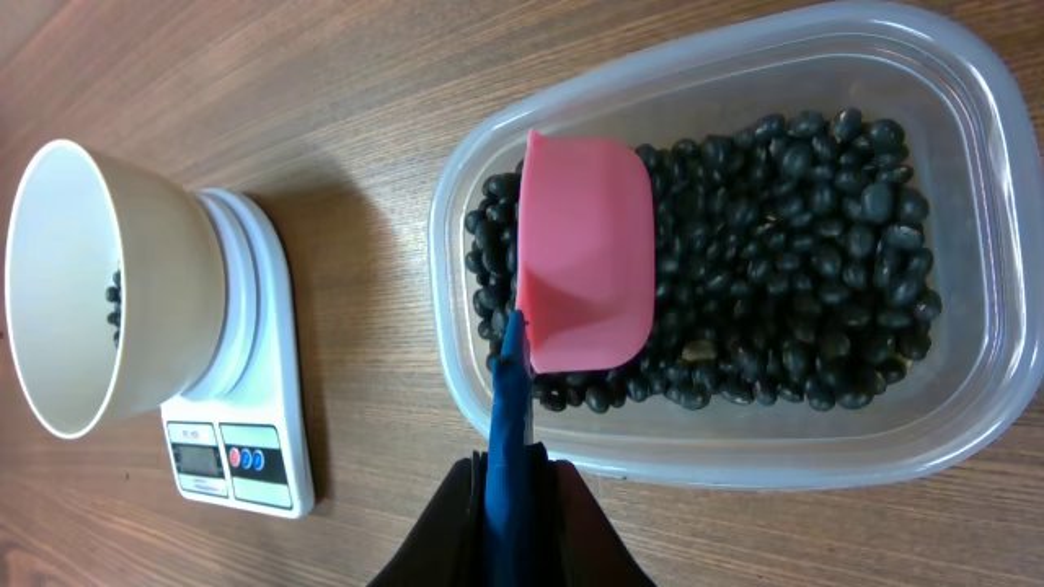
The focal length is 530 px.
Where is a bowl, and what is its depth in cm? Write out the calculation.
Location: (128, 209)
Edge pixels: (115, 160), (115, 418)
Apparent size = 418 - 160 = 258 px
Actual size ~ 13.5 cm
Distance = focal length * actual size / apparent size = 530 * 13.5 / 258 = 27.7 cm
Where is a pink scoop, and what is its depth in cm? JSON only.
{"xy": [584, 295], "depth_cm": 13.9}
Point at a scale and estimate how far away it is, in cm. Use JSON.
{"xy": [234, 421], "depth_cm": 34.8}
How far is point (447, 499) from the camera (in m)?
0.075
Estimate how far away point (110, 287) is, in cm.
36.5
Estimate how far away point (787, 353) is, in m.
0.165
